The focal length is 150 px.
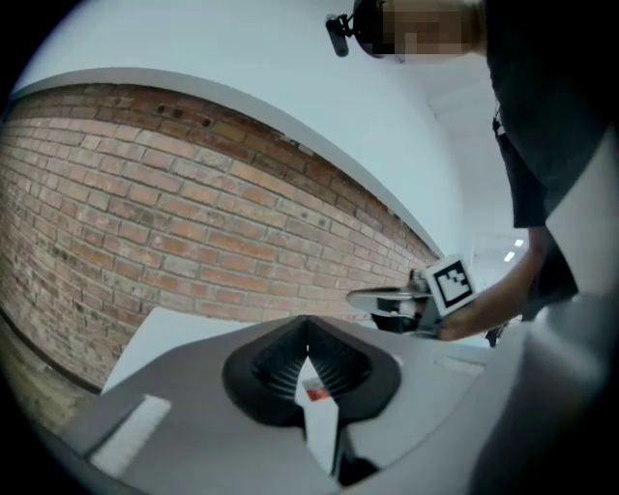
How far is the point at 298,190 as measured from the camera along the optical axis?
0.518 m

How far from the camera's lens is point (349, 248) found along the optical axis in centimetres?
67.5

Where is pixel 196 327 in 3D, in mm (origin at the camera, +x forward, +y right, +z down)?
(346, -338, 245)

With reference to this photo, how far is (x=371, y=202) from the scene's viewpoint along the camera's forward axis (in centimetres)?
71.4

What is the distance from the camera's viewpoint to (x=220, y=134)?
0.360m

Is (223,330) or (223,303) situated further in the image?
(223,303)

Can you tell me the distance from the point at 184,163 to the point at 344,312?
0.914 m

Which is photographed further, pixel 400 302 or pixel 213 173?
pixel 213 173

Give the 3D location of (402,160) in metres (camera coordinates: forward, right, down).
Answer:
(0.599, 0.480, -0.443)

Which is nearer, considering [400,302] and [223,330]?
[400,302]

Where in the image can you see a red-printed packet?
[316,393]

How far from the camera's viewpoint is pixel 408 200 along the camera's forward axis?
653mm

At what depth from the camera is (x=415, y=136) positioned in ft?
2.195

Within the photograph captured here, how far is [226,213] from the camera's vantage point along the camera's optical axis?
0.416 meters

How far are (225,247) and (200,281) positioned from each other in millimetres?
138

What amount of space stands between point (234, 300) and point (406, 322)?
48.9 centimetres

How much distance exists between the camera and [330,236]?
611mm

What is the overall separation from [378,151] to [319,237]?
43.9 centimetres
